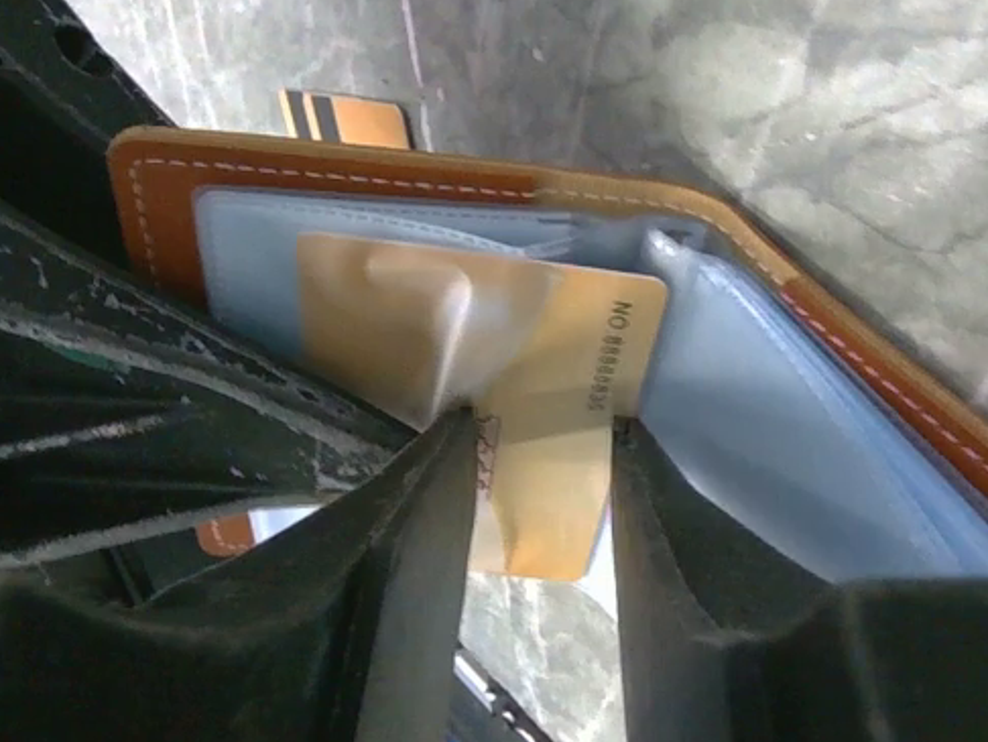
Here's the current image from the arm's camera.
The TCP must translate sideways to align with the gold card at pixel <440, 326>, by 0.014 m left.
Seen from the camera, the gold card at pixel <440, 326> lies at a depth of 0.132 m.
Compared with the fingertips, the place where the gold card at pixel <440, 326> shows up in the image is higher.
